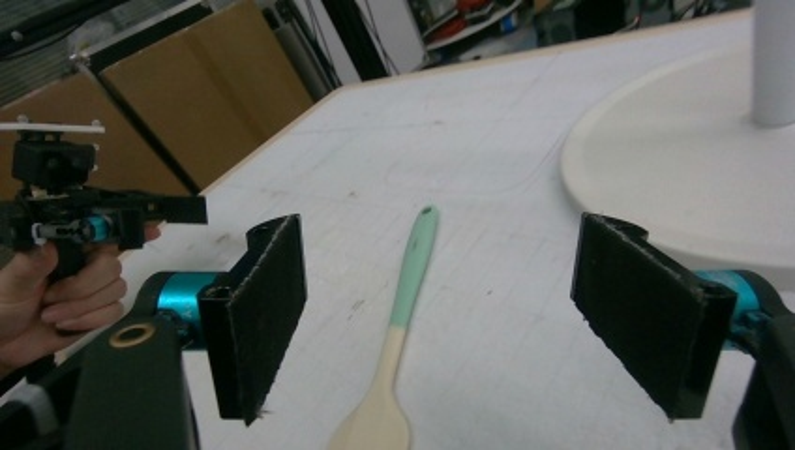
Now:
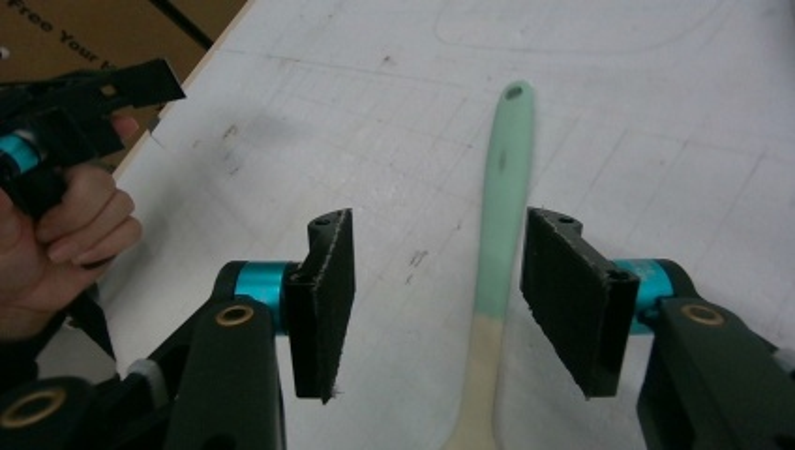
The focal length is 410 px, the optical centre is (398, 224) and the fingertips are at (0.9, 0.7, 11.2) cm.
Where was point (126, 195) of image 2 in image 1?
[123, 283]
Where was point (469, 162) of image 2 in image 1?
[397, 249]
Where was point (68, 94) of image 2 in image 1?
[130, 202]
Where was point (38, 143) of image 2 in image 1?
[112, 226]
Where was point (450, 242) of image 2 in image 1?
[380, 294]
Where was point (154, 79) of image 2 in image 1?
[190, 207]
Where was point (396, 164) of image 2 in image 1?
[350, 253]
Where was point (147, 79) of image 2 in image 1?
[185, 206]
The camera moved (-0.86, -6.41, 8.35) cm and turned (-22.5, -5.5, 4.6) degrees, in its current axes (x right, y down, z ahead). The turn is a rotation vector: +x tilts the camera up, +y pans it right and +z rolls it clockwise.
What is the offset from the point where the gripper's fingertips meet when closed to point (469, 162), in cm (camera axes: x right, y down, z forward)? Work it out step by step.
Same point in image 1: (397, 249)
Lens distortion: small
With the camera's turn undone = (397, 249) rotated by (22.5, 5.5, -4.6) degrees = (433, 81)
Parallax in y = 81 - 162 = -81 px
Pixels from centre = 81 - 224 = -143 px
Depth = (focal length * move down - pixels from centre * move ahead) / parallax = (410 * (-6.41) - (-143) * 8.35) / (-81) = (-2628.1 - (-1194.05)) / (-81) = -1434.05 / (-81) = 17.7 cm
Right of the camera = (x - centre x) * depth / focal length = (469 - 398) * 17.7 / 410 = 3.1 cm
Down from the camera = (y - centre y) * depth / focal length = (162 - 224) * 17.7 / 410 = -2.7 cm
From the fingertips = (right, down, depth) - fingertips = (3.1, -2.7, 17.7) - (0.9, 0.7, 11.2) = (2.2, -3.4, 6.5) cm
Would closing now pinch that exact spot? no
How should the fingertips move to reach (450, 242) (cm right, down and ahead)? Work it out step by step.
Same point in image 1: (380, 294)
Lens distortion: small
With the camera's turn undone = (380, 294) rotated by (22.5, 5.5, -4.6) degrees = (419, 130)
Parallax in y = 130 - 242 = -112 px
Pixels from centre = 130 - 224 = -94 px
Depth = (focal length * move down - pixels from centre * move ahead) / parallax = (410 * (-6.41) - (-94) * 8.35) / (-112) = (-2628.1 - (-784.9)) / (-112) = -1843.2 / (-112) = 16.5 cm
Right of the camera = (x - centre x) * depth / focal length = (450 - 398) * 16.5 / 410 = 2.1 cm
Down from the camera = (y - centre y) * depth / focal length = (242 - 224) * 16.5 / 410 = 0.7 cm
From the fingertips = (right, down, depth) - fingertips = (2.1, 0.7, 16.5) - (0.9, 0.7, 11.2) = (1.2, 0.0, 5.3) cm
Would closing now pinch that exact spot? no
